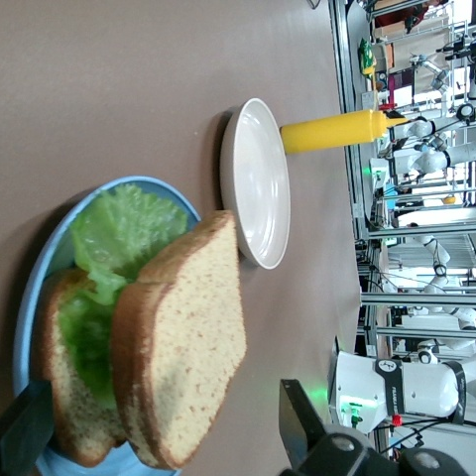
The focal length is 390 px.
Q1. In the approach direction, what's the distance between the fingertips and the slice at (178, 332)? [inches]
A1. 1.0 inches ahead.

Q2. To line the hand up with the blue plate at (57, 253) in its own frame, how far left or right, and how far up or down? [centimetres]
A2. Move 5.4 centimetres to the left and 5.5 centimetres up.

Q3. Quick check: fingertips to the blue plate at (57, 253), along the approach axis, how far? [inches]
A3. Estimated 0.9 inches.

